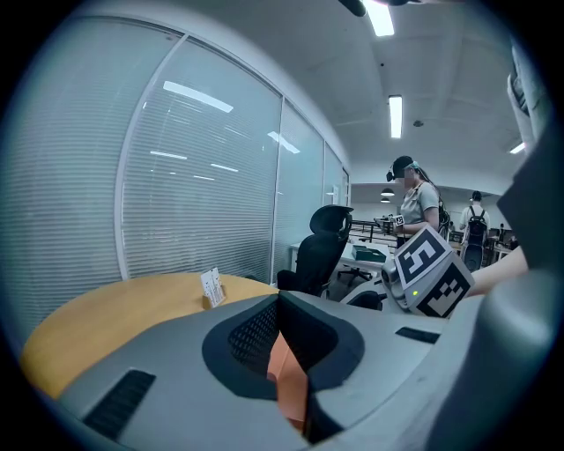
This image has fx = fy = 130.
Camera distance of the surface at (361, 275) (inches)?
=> Its depth is about 93.5 in.
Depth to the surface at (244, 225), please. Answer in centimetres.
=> Roughly 104.3 cm from the viewpoint.
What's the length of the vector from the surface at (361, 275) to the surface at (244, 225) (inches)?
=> 99.9 in
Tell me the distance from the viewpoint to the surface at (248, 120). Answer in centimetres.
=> Its depth is about 94.5 cm.
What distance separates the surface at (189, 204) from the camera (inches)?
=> 27.6 in or so.
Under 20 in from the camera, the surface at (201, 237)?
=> no
